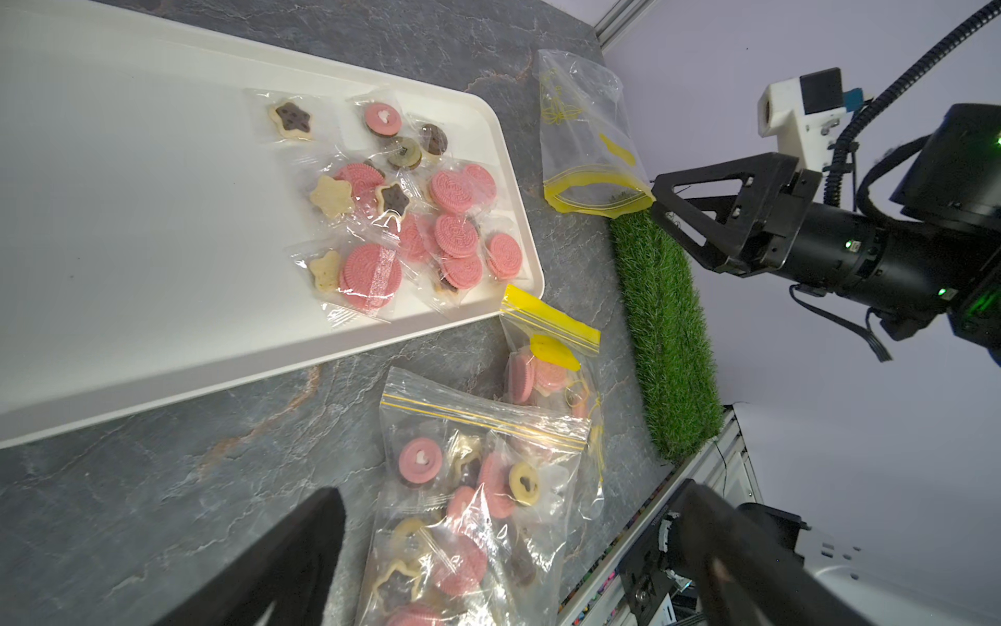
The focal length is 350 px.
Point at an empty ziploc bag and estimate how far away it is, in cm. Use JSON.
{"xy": [588, 125], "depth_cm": 45.3}
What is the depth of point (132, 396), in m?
0.195
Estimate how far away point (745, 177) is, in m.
0.231
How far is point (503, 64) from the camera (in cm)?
46.3
